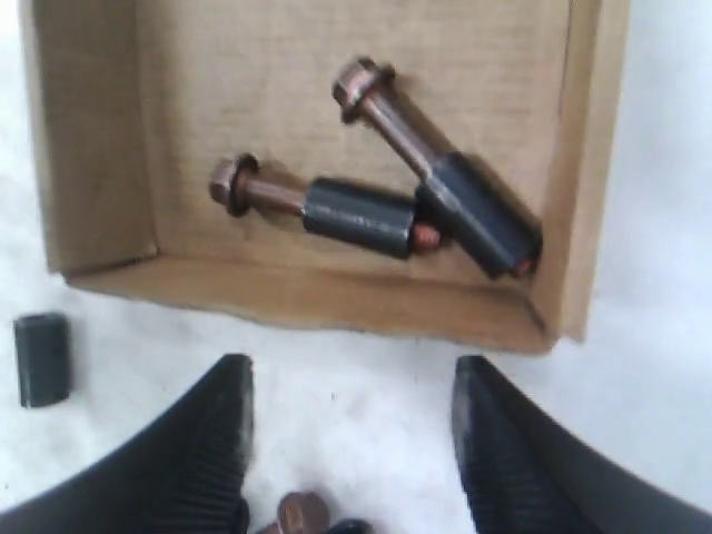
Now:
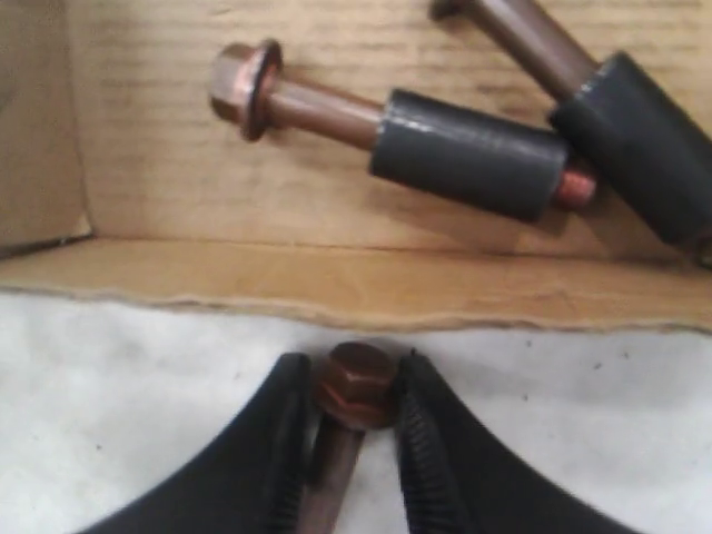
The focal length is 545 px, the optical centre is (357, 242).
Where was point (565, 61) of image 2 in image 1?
[422, 158]
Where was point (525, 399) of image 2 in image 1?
[418, 376]
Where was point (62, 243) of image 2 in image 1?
[139, 260]
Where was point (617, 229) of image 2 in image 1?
[476, 265]
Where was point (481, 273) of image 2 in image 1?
[371, 292]
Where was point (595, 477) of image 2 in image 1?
hidden
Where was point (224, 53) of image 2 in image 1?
[221, 154]
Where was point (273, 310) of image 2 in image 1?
[229, 311]
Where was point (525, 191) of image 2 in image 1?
[392, 243]
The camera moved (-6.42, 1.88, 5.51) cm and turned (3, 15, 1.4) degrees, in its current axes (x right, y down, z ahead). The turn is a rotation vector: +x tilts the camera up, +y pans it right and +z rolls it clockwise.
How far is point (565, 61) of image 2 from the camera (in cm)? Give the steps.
Match in image 1: (422, 158)
Lens distortion: small
With the camera's turn undone = (422, 158) rotated by (-3, -15, -1.4) degrees = (277, 187)
Shift in x = 277 - 565 = -288 px
Pixels from centre = 277 - 357 = -80 px
Depth = (focal length * move right - pixels from centre * move ahead) / shift = (545 * (-6.42) - (-80) * 5.51) / (-288) = (-3498.9 - (-440.8)) / (-288) = -3058.1 / (-288) = 10.6 cm
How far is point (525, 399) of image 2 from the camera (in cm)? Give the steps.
Match in image 1: (418, 376)
Lens distortion: small
With the camera's turn undone = (418, 376) rotated by (-3, -15, -1.4) degrees = (278, 408)
Shift in x = 278 - 525 = -247 px
Pixels from centre = 278 - 357 = -79 px
Depth = (focal length * move right - pixels from centre * move ahead) / shift = (545 * (-6.42) - (-79) * 5.51) / (-247) = (-3498.9 - (-435.29)) / (-247) = -3063.61 / (-247) = 12.4 cm
